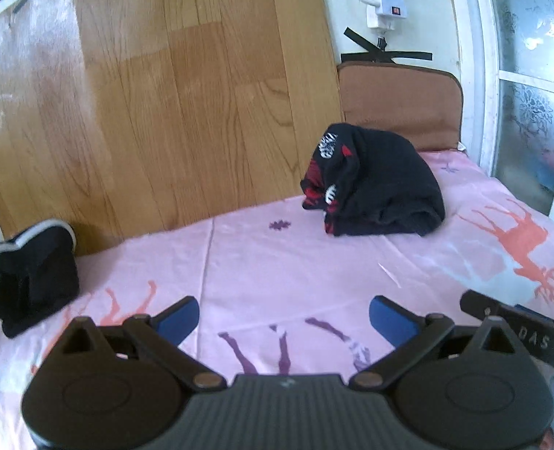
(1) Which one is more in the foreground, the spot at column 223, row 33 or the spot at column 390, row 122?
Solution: spot at column 223, row 33
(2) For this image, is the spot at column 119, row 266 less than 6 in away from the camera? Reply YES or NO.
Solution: NO
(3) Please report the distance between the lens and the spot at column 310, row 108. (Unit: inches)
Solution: 17.1
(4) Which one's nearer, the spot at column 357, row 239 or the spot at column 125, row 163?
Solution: spot at column 357, row 239
